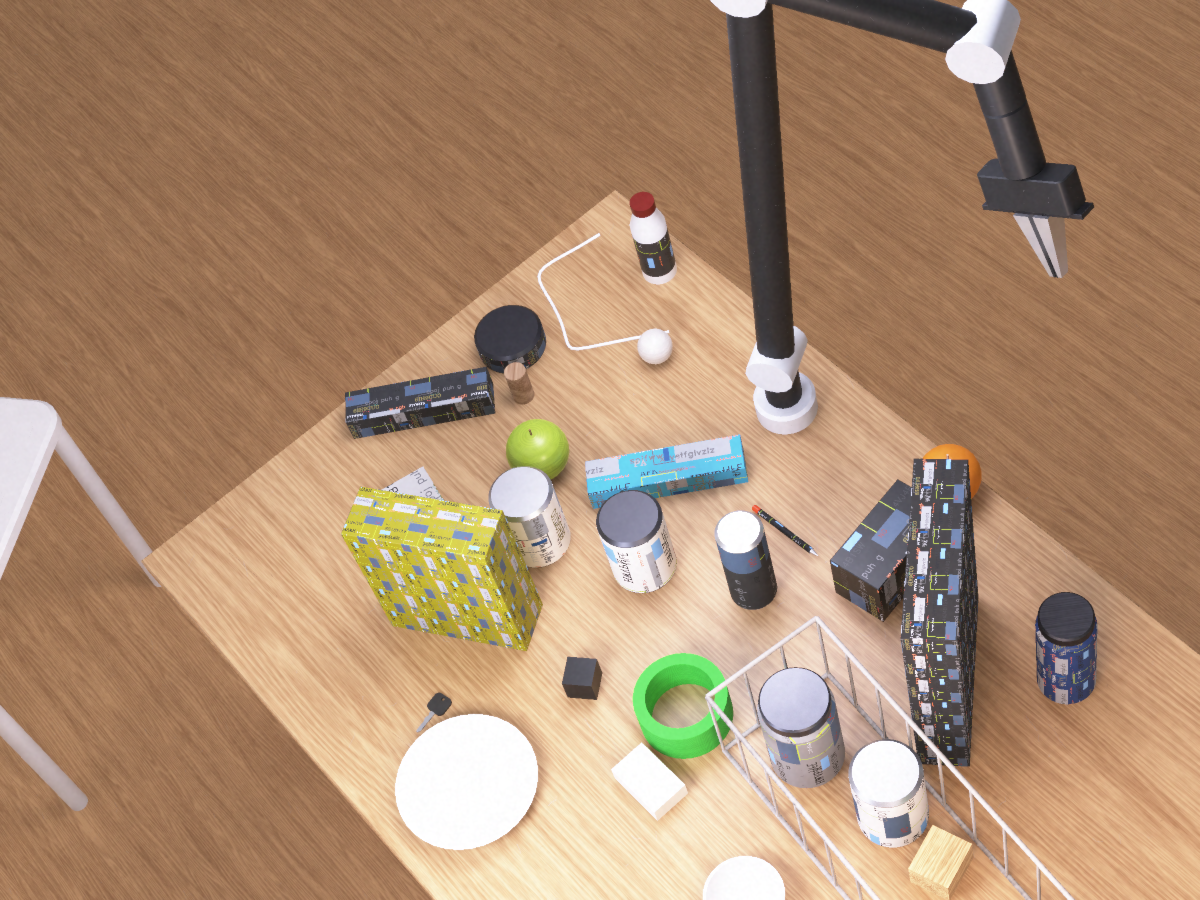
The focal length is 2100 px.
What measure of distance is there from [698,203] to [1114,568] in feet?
3.156

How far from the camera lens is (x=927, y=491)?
2046 millimetres

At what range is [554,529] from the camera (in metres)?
2.367

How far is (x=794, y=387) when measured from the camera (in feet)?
7.884

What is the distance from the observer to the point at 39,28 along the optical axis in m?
4.054

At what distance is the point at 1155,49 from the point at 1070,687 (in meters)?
1.686

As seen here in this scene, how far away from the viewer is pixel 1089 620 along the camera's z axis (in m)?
2.090

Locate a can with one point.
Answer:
(510,337)

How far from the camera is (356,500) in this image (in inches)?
88.81

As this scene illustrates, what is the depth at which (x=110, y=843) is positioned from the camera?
10.024 ft

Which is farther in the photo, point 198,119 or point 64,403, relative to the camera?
point 198,119

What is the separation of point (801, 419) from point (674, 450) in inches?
5.96

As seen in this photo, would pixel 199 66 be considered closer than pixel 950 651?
No

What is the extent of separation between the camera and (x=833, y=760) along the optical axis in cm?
217.1

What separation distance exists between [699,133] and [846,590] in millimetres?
1474

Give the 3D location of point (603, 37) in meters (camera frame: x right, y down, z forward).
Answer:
(0.006, -0.739, 3.760)

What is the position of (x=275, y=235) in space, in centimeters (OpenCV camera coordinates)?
(-56.4, -37.3, 364.6)

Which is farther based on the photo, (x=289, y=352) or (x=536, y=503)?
(x=289, y=352)
